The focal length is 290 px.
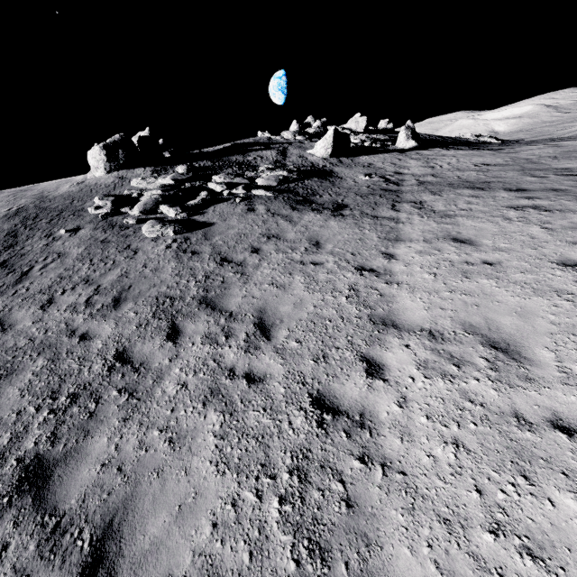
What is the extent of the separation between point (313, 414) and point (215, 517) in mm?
1672

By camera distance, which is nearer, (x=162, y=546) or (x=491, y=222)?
(x=162, y=546)

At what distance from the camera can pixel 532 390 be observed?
3744 millimetres

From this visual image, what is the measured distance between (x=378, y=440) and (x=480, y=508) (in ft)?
3.77

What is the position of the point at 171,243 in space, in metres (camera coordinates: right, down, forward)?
(-4.19, -1.60, 10.34)

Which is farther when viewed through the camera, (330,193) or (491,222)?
(330,193)

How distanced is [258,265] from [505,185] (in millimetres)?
10542

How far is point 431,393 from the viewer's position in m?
4.07

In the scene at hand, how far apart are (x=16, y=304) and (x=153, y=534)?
25.5ft

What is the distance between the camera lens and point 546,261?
20.1 ft

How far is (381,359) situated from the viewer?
483 cm

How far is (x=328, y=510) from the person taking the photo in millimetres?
3123

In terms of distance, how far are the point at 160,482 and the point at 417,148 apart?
29.8 meters

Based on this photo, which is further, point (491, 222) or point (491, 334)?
point (491, 222)

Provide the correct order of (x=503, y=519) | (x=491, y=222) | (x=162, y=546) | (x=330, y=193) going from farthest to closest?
1. (x=330, y=193)
2. (x=491, y=222)
3. (x=162, y=546)
4. (x=503, y=519)

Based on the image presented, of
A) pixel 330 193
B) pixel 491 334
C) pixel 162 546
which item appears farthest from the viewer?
pixel 330 193

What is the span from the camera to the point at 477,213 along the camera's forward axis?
30.6 feet

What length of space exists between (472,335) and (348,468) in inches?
118

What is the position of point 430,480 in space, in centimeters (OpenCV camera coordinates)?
(157, 212, 318)

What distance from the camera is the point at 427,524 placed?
2.88 meters

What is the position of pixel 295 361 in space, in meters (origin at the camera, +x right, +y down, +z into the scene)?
(0.12, 1.28, 5.09)

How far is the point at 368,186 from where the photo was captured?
15.0m

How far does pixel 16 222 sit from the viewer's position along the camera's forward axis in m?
12.9
